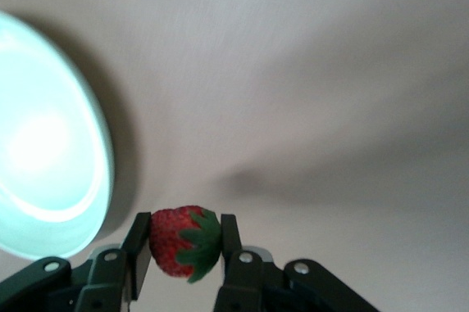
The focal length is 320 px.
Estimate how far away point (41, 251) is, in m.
0.263
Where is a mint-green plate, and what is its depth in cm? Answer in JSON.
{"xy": [29, 158], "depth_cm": 25.4}
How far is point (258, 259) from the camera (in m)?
0.116
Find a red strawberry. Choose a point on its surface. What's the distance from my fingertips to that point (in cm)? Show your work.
Where the fingertips would meet: at (187, 232), depth ~ 16.4 cm
Red strawberry: at (185, 233), depth ~ 13.4 cm
Forward = object depth - fingertip depth = 13.4 - 16.4 = -3.0 cm
Right of the fingertips ~ 0.1 cm
Down from the fingertips ~ -1.0 cm
Distance = sqrt(forward**2 + right**2 + down**2) = sqrt((-3.0)**2 + 0.1**2 + (-1.0)**2) = 3.2 cm
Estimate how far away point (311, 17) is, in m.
0.165
